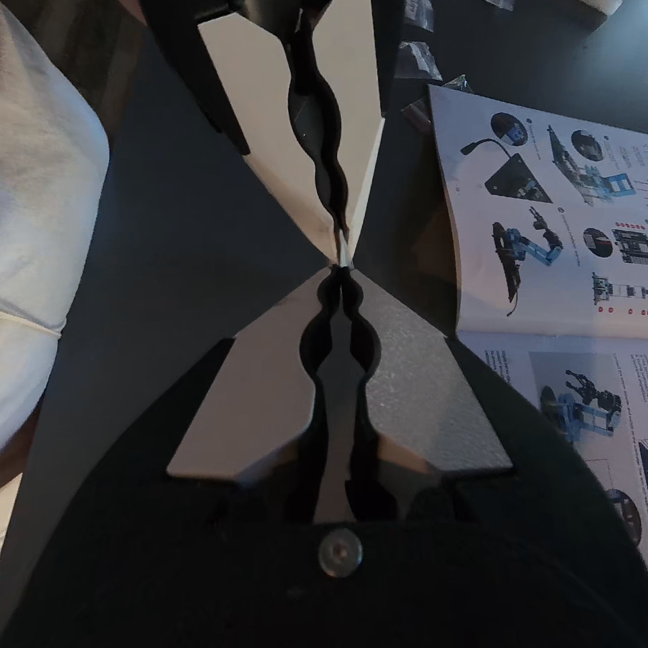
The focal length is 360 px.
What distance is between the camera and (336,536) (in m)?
0.055

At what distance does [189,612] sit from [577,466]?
0.213 feet

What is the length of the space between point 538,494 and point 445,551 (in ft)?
0.071

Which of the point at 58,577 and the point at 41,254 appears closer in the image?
the point at 58,577

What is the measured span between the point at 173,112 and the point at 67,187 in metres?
0.093

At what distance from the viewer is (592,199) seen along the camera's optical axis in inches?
10.67

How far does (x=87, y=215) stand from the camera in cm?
18.5

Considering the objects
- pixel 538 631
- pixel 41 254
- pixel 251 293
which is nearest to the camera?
pixel 538 631

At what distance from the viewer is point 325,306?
0.371ft

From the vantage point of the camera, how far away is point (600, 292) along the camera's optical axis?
0.244m

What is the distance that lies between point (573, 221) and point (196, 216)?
269 millimetres

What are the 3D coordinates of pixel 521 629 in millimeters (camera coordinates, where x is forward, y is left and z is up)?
(44, -24, -36)

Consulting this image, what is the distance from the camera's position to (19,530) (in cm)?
16.6

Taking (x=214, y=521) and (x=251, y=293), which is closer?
(x=214, y=521)

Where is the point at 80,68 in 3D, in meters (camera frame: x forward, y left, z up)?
(1.377, 0.922, 0.986)

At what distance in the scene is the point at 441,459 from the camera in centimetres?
6.7

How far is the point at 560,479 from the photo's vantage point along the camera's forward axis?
6.2cm

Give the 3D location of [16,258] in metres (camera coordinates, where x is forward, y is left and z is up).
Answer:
(0.149, 0.120, 0.027)

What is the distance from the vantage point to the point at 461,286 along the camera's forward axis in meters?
0.224

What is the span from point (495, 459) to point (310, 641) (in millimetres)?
41

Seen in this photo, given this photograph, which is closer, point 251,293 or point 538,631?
point 538,631

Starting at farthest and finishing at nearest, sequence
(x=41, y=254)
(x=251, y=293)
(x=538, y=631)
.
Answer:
(x=251, y=293)
(x=41, y=254)
(x=538, y=631)
